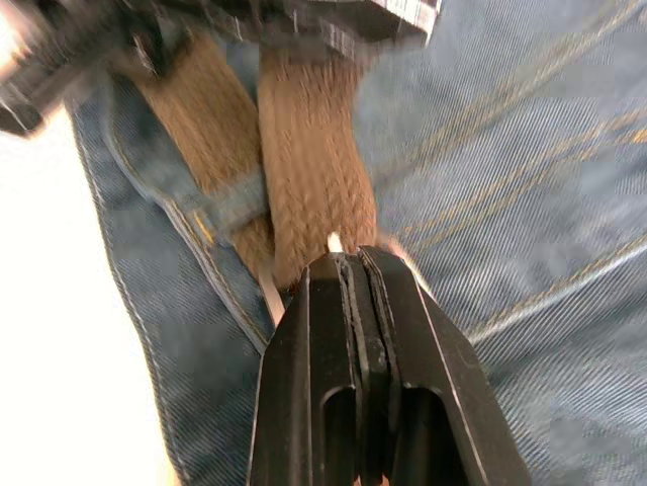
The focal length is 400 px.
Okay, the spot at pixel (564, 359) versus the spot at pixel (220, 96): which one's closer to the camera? the spot at pixel (564, 359)
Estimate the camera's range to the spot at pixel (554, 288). 4.7 in
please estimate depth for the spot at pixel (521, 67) 6.7 in
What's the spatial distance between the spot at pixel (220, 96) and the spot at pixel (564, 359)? 5.2 in
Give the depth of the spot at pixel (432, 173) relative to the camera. 5.7 in
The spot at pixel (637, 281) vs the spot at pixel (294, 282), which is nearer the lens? the spot at pixel (294, 282)
